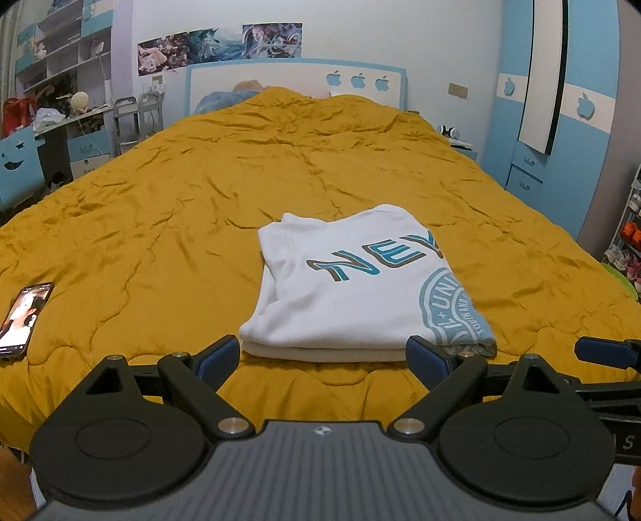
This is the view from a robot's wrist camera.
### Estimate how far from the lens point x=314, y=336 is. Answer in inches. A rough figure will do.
about 10 in

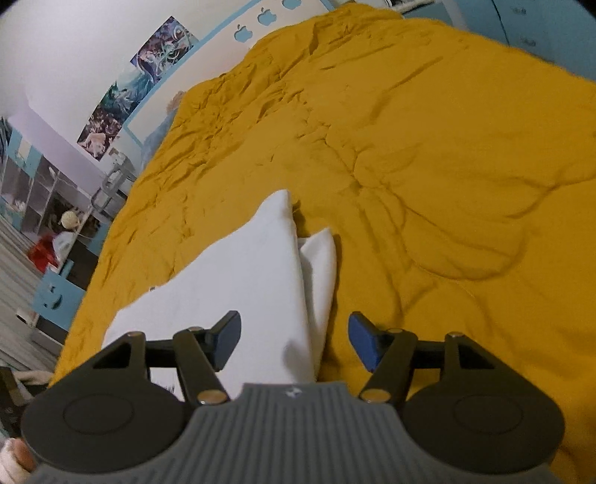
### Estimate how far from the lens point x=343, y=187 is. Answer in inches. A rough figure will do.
about 10 in

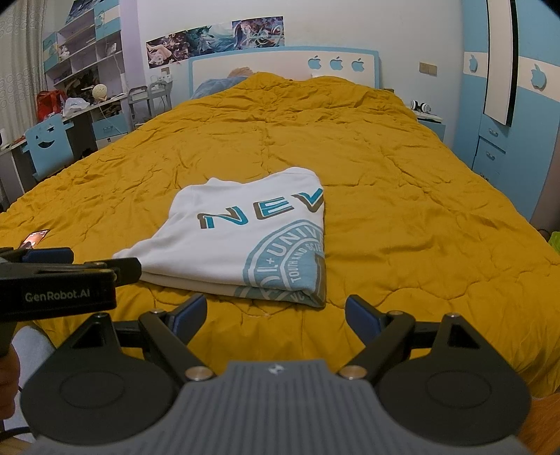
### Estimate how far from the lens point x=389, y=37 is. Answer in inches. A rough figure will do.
about 57 in

